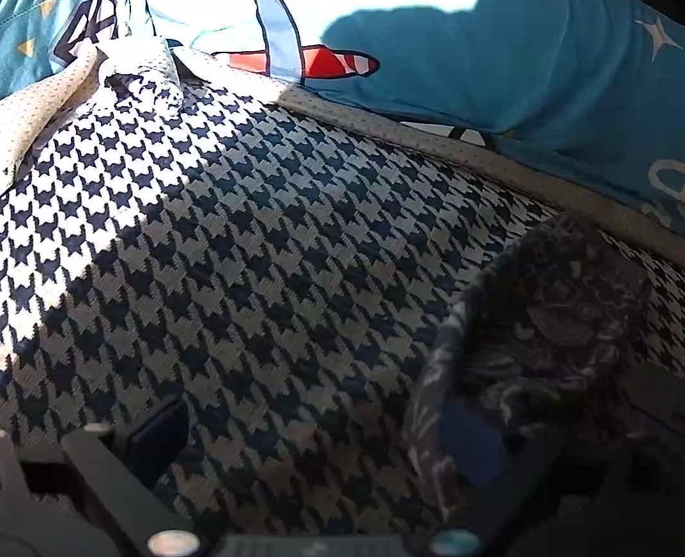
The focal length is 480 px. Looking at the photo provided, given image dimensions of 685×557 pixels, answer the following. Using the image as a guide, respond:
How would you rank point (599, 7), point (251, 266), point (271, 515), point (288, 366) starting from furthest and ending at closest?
point (599, 7), point (251, 266), point (288, 366), point (271, 515)

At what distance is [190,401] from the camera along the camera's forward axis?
20.1 centimetres

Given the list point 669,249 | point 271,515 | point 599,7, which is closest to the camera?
point 271,515

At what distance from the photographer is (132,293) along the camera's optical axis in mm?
226

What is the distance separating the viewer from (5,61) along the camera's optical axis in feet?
0.94

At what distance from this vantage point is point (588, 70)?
12.47 inches

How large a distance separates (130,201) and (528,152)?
0.962 ft

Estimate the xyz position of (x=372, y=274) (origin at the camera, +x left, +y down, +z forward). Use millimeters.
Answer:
(-17, -3, 267)

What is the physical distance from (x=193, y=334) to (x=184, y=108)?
202mm

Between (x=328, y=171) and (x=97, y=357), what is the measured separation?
0.19 metres

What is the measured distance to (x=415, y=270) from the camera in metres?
0.27

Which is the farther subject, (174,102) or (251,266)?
(174,102)

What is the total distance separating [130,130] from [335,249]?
17.6 cm

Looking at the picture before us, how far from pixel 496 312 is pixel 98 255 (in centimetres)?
21.9

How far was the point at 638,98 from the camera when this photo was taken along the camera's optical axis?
31.3 centimetres

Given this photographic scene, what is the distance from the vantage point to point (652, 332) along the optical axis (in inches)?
10.94

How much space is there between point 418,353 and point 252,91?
255 mm

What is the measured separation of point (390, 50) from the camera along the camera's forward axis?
14.12 inches

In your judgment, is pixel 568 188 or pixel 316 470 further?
pixel 568 188

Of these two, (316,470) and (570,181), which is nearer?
(316,470)

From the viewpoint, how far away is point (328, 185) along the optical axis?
0.991 feet

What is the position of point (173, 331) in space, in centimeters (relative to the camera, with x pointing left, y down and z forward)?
(8.2, 2.6, 22.0)

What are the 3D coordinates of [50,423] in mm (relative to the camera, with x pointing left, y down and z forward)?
(127, 63, 173)
